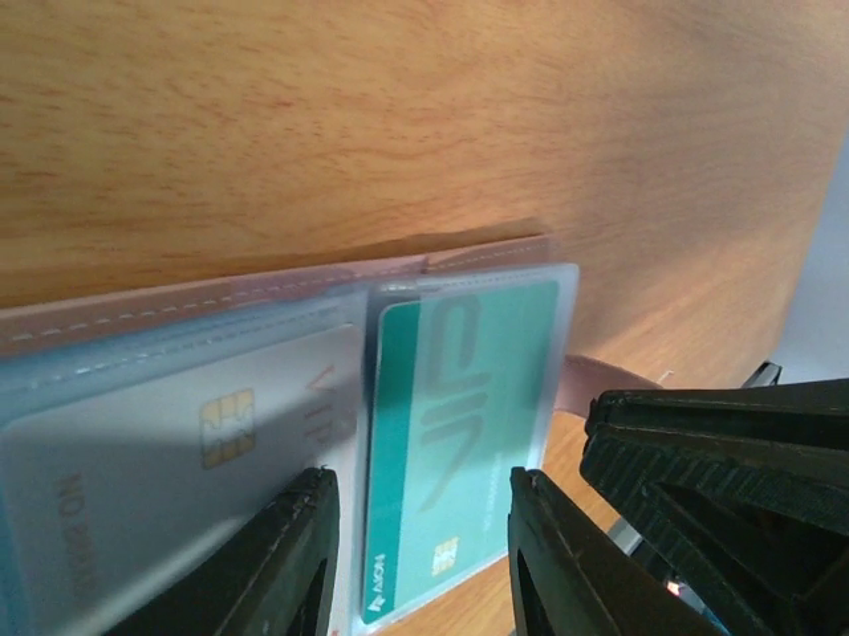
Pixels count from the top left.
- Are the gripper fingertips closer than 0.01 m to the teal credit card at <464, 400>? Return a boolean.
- False
